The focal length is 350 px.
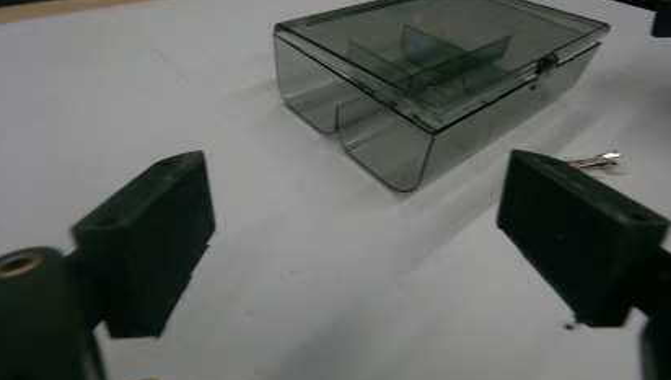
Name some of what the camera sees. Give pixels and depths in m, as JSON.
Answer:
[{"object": "clip", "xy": [600, 162], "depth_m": 0.209}, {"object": "box", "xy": [434, 70], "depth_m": 0.233}]

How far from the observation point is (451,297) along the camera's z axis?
148mm

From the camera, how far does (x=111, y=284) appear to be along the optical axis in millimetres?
67

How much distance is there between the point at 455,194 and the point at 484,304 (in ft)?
0.205

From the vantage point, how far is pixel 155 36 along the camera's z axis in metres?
0.293

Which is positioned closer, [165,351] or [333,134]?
[165,351]

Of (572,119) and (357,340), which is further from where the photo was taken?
(572,119)

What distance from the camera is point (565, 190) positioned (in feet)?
0.238

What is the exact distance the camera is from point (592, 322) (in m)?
0.068

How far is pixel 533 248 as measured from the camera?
82 mm

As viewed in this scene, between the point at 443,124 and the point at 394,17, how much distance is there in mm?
154

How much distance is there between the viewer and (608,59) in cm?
32.8

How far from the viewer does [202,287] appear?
0.143 metres

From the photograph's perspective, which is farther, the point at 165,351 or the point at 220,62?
the point at 220,62

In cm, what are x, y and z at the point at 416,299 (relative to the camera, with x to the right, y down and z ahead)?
(3.4, 4.5, 14.6)

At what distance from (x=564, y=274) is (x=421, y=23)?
0.877 ft

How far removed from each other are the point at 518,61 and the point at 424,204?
7.08 inches

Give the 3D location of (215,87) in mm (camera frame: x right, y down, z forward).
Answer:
(-83, -71, 247)
